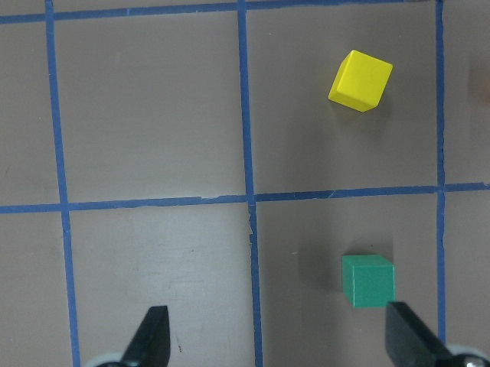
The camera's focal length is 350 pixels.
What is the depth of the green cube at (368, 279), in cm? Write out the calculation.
Actual span ≈ 6.1 cm
Edge pixels: (368, 255), (368, 306)
Span in pixels = 306 - 255 = 51 px
Depth = focal length * actual span / span in pixels = 350 * 6.1 / 51 = 41.9 cm
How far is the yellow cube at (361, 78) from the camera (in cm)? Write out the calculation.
Actual span ≈ 6.1 cm
Edge pixels: (350, 107), (370, 56)
Span in pixels = sqrt((370 - 350)^2 + (107 - 56)^2) = 55 px
Depth = focal length * actual span / span in pixels = 350 * 6.1 / 55 = 38.8 cm
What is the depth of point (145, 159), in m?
0.45
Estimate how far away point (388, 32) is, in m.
0.44
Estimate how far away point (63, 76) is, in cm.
44.4
